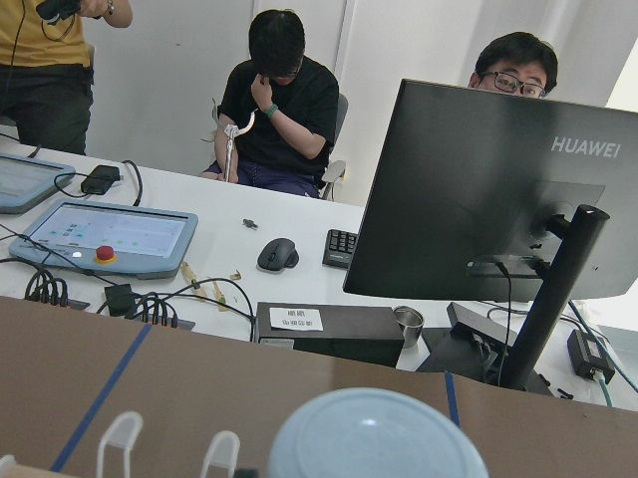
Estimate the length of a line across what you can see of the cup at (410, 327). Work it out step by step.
Actual span ≈ 6.5 cm
Endpoints: (405, 306), (415, 342)
Apparent span = √((415 - 405)² + (342 - 306)²) = 37 px
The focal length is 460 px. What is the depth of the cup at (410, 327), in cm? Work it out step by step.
Depth = focal length · actual span / apparent span = 460 · 6.5 / 37 = 80.8 cm
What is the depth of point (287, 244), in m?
0.956
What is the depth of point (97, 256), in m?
0.810
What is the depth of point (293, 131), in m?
1.711
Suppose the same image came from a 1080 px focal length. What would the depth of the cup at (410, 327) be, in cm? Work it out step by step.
Depth = focal length · actual span / apparent span = 1080 · 6.5 / 37 = 189.7 cm
